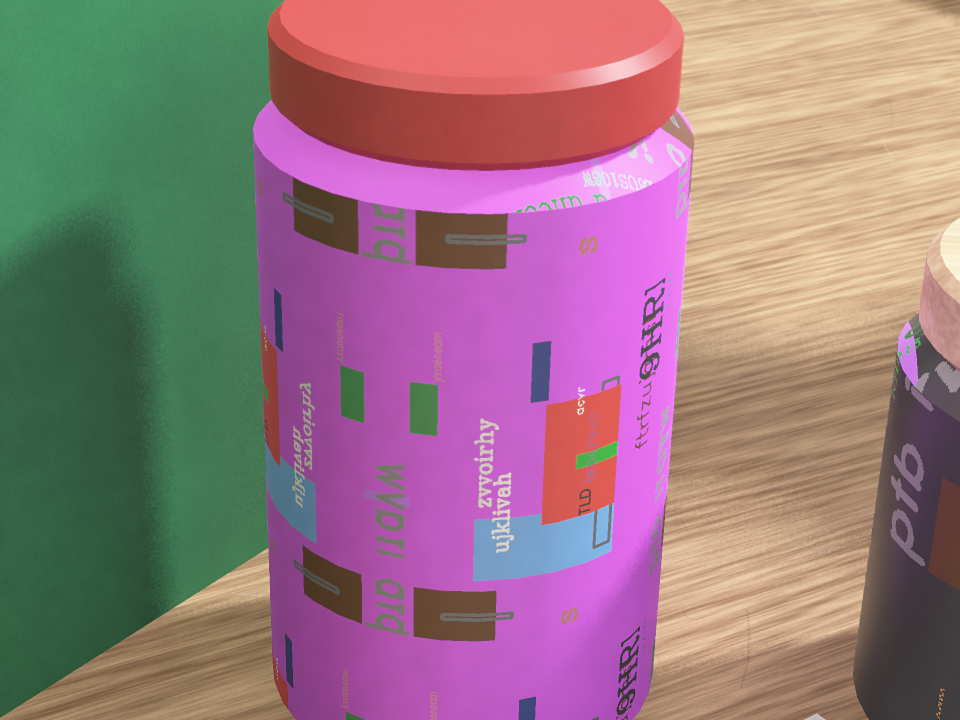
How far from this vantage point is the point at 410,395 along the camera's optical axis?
30.4 cm

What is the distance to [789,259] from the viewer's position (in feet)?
1.831

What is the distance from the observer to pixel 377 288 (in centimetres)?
29.7

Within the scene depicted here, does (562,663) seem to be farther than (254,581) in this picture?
No

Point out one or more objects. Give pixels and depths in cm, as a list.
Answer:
- jar (469,352): 29.9 cm

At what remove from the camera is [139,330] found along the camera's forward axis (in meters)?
0.361

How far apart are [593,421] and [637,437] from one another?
1.3 cm

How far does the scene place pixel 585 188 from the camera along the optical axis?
29.3 cm

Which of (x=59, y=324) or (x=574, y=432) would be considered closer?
(x=574, y=432)

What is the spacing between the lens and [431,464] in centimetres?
30.9

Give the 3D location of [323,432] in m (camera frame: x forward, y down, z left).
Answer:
(0.316, 0.012, 0.026)

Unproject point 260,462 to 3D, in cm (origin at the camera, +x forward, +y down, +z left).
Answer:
(40.4, 2.2, 4.7)

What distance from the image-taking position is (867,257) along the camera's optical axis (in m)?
0.561

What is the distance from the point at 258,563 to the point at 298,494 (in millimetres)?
87

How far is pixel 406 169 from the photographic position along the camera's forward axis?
0.291 metres

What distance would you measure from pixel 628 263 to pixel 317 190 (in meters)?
0.051

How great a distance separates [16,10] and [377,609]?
0.386ft

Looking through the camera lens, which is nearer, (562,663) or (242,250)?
(562,663)
